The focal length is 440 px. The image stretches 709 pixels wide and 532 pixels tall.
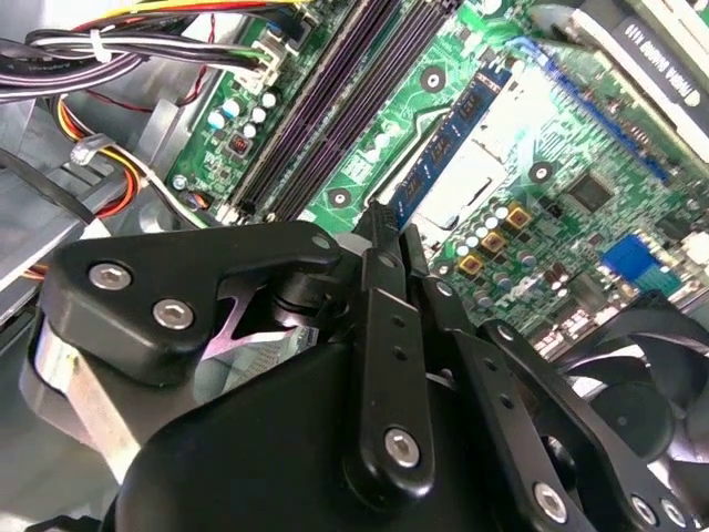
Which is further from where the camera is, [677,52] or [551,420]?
[677,52]

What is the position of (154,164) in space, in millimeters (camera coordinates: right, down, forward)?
(-107, -53, 236)

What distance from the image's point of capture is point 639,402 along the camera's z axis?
0.182 metres

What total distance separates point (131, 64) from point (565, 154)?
0.202m

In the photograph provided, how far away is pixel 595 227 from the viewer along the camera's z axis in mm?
245

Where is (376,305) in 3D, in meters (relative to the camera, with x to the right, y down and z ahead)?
(0.005, 0.009, 0.097)

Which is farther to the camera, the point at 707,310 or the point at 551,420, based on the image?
the point at 707,310

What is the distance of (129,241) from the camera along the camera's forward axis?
0.084 m

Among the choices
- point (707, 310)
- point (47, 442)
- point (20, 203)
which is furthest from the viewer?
point (707, 310)

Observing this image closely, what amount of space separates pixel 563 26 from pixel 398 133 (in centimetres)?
8.7

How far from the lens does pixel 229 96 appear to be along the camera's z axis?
8.23 inches

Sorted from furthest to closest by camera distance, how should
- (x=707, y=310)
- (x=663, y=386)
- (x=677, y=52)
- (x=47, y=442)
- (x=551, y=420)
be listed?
(x=707, y=310) → (x=47, y=442) → (x=663, y=386) → (x=677, y=52) → (x=551, y=420)

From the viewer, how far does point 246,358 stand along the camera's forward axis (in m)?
0.281

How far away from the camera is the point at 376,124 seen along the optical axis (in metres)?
0.216

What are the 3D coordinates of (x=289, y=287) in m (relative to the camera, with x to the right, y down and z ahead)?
(-0.016, 0.006, 0.111)

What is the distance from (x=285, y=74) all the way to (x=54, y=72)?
9.2 cm

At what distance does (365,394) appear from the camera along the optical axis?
0.072 m

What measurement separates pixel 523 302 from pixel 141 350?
24.8 cm

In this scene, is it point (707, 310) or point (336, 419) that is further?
point (707, 310)

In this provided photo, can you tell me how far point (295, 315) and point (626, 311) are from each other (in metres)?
0.174

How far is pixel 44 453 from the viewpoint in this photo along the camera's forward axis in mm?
202

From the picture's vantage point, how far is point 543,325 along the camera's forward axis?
280 mm

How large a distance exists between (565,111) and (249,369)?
220mm
